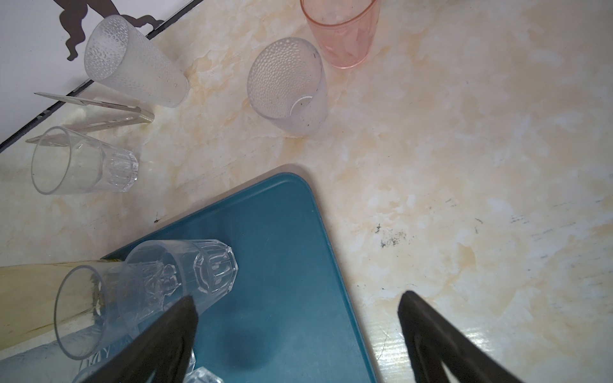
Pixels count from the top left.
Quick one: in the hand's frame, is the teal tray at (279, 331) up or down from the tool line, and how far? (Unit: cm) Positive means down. 16.3
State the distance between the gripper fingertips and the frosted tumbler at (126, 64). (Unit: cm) 30.1
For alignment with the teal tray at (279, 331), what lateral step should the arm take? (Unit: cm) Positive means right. -2.3
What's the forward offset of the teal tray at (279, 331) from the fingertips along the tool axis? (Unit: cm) 8.8
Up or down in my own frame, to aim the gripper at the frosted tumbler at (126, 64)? up
